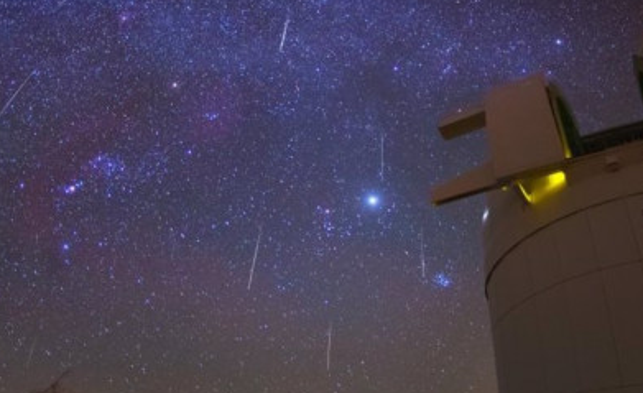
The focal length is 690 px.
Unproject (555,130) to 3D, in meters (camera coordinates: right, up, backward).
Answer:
(6.00, 1.68, -17.54)

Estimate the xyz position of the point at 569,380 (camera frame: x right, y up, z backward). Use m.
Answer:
(5.70, -4.23, -15.61)

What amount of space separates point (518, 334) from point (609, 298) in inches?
117

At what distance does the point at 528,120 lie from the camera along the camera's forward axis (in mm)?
18069

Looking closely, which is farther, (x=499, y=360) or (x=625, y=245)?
(x=499, y=360)

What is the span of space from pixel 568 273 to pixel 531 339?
1976 mm

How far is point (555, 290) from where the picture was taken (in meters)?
16.6

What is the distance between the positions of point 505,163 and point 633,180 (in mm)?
3055

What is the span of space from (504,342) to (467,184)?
439 centimetres

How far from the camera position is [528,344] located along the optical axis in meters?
17.2

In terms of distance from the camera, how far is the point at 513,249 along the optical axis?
18468 mm

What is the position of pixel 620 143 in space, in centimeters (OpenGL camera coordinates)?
(771, 135, -1758)

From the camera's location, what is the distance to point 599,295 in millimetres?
15560

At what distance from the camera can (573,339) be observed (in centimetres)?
1581

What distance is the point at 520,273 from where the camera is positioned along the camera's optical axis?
58.9ft

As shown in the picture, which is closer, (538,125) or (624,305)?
(624,305)

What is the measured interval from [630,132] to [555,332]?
19.8ft

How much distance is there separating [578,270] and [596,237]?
0.88m

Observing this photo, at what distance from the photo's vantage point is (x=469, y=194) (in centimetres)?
1861

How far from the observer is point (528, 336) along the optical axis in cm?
1721
